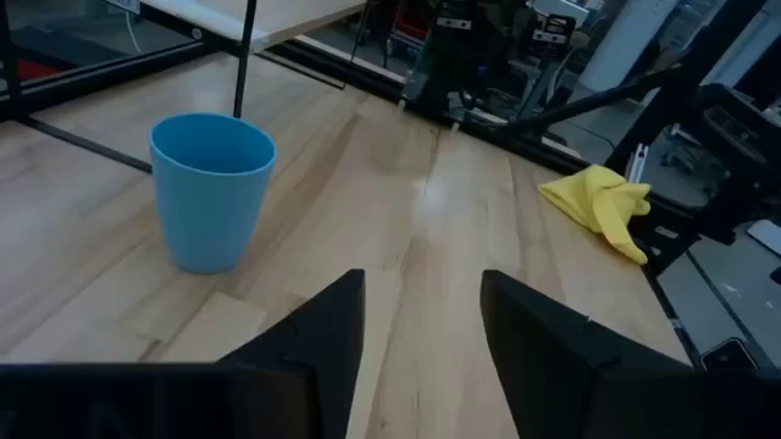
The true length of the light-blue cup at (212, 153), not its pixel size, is 118mm.
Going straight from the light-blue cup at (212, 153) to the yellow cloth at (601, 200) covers 539mm.
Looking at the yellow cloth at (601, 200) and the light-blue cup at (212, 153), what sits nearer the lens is the light-blue cup.
